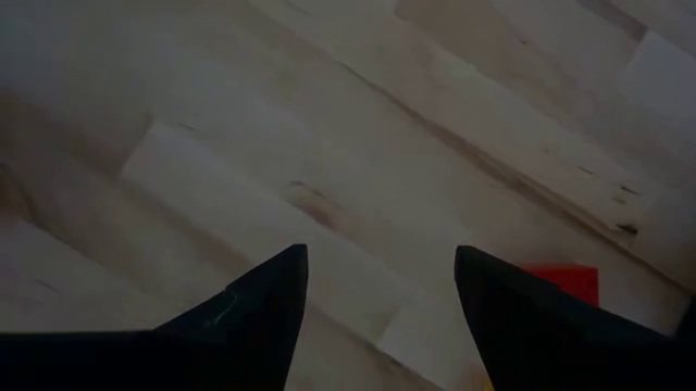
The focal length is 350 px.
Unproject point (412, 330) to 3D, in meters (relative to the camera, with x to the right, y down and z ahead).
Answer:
(0.038, 0.083, 0.221)

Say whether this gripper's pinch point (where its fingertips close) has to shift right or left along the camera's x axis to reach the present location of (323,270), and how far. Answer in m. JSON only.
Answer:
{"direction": "left", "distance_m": 0.028}

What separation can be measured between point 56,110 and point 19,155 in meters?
0.035

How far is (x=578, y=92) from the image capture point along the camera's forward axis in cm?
23.4

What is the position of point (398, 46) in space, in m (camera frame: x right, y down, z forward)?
(0.030, -0.098, 0.228)

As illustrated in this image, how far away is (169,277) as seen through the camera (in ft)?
0.699

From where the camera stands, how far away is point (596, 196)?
9.13 inches

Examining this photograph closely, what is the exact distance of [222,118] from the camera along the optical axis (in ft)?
0.718

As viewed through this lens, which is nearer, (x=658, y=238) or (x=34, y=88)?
(x=34, y=88)

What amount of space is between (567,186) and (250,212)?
0.205m

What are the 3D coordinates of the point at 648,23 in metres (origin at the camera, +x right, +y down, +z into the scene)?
(0.203, -0.119, 0.239)

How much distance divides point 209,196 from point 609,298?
26.6 centimetres

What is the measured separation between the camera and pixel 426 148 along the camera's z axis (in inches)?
8.90

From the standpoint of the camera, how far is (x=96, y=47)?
8.49 inches

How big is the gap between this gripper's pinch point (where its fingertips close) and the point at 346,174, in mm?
119

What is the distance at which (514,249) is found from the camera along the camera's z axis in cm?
22.7

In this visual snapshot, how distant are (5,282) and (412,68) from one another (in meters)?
0.279

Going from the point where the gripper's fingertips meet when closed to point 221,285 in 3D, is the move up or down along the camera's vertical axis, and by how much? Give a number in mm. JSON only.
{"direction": "down", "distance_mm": 35}

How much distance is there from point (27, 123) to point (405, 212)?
0.776 ft

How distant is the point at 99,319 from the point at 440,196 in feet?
0.727

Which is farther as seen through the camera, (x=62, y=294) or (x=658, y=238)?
(x=658, y=238)

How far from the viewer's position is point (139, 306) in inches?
8.33

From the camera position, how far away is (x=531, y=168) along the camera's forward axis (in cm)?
23.0

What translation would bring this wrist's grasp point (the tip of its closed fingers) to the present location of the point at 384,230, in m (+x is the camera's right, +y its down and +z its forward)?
(0.010, 0.002, 0.113)
